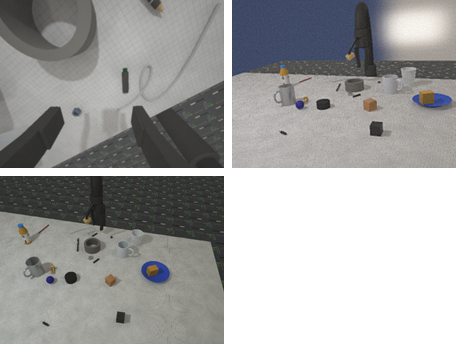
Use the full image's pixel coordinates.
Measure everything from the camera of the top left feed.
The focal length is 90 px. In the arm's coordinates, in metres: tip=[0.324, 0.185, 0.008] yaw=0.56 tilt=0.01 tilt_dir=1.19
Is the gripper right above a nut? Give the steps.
Nut: pixel (76, 113)
Going straight down, the gripper lands at: (102, 81)
Offset right in the picture ≈ -0.058 m
Offset up in the picture ≈ -0.075 m
Picture right, in the arm's axes = (cos(yaw), sin(yaw)) = (cos(0.56), sin(0.56)) = (0.847, 0.531)
Picture up, in the arm's axes = (-sin(yaw), cos(yaw)) = (-0.531, 0.847)
Move = offset right × picture right + offset up × picture up = -0.058 × (0.847, 0.531) + (-0.075) × (-0.531, 0.847) = (-0.009, -0.094) m
New position = tip + move = (0.324, 0.185) + (-0.009, -0.094) = (0.315, 0.091) m
Distance to move = √((-0.009)² + (-0.094)²) = 0.094 m
Lined up (within 0.02 m)? 0.094 ≥ 0.02, so no
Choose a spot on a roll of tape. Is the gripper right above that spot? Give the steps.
Roll of tape: pixel (31, 39)
Going straight down, the gripper lands at: (102, 81)
Offset right in the picture ≈ -0.083 m
Offset up in the picture ≈ 0.067 m
Picture right, in the arm's axes = (cos(yaw), sin(yaw)) = (cos(0.56), sin(0.56)) = (0.847, 0.531)
Picture up, in the arm's axes = (-sin(yaw), cos(yaw)) = (-0.531, 0.847)
Move = offset right × picture right + offset up × picture up = -0.083 × (0.847, 0.531) + 0.067 × (-0.531, 0.847) = (-0.106, 0.013) m
New position = tip + move = (0.324, 0.185) + (-0.106, 0.013) = (0.218, 0.198) m
Distance to move = √((-0.106)² + 0.013²) = 0.107 m
Lined up (within 0.02 m)? 0.107 ≥ 0.02, so no
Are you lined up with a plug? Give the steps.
Plug: pixel (125, 80)
Going straight down, the gripper lands at: (102, 81)
Offset right in the picture ≈ 0.043 m
Offset up in the picture ≈ 0.004 m
Picture right, in the arm's axes = (cos(yaw), sin(yaw)) = (cos(0.56), sin(0.56)) = (0.847, 0.531)
Picture up, in the arm's axes = (-sin(yaw), cos(yaw)) = (-0.531, 0.847)
Move = offset right × picture right + offset up × picture up = 0.043 × (0.847, 0.531) + 0.004 × (-0.531, 0.847) = (0.034, 0.026) m
New position = tip + move = (0.324, 0.185) + (0.034, 0.026) = (0.358, 0.211) m
Distance to move = √(0.034² + 0.026²) = 0.043 m
Lined up (within 0.02 m)? 0.043 ≥ 0.02, so no
